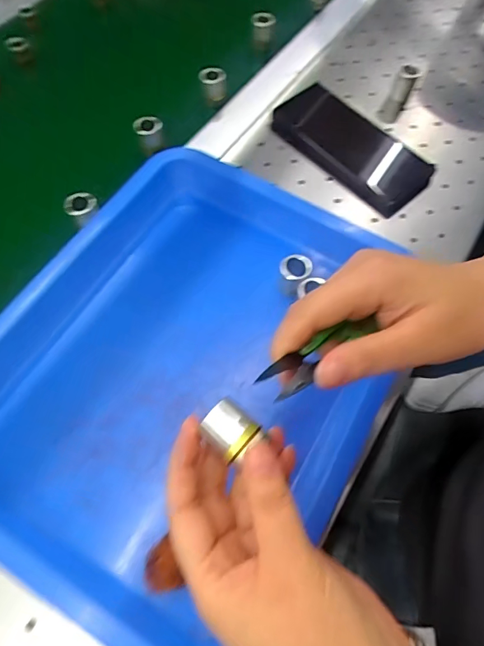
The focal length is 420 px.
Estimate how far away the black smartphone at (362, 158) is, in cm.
42.5
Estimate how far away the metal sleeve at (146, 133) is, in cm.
41.2
